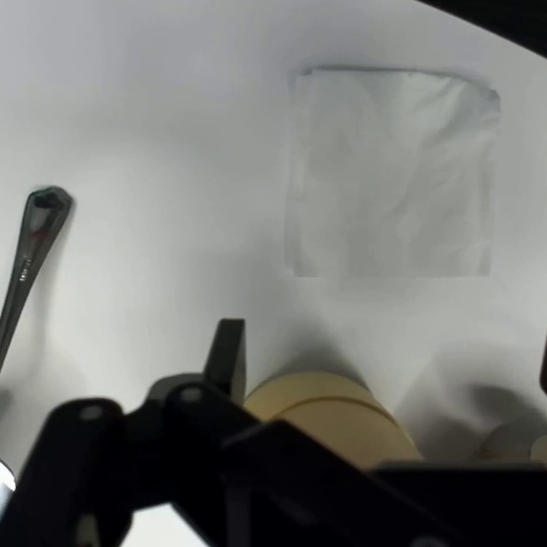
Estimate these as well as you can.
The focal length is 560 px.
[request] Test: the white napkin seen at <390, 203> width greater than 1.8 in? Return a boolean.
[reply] true
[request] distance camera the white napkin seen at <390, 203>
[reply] 12 in
